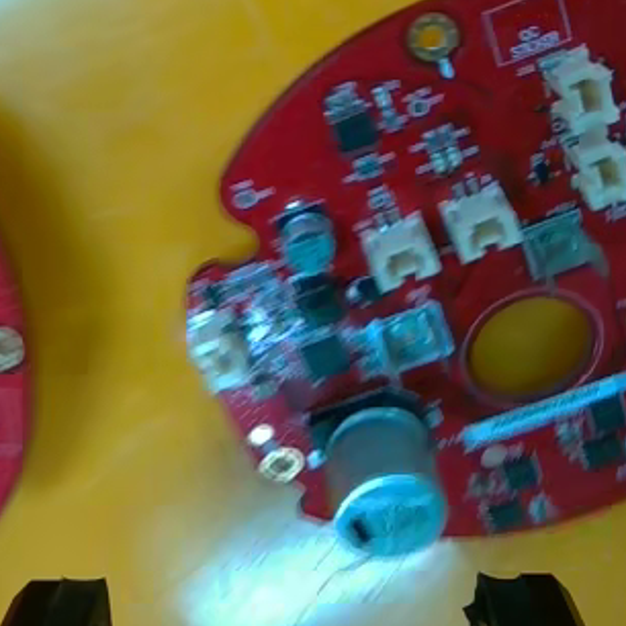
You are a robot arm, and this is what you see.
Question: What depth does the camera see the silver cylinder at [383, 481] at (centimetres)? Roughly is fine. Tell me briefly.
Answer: Close to 11 cm.

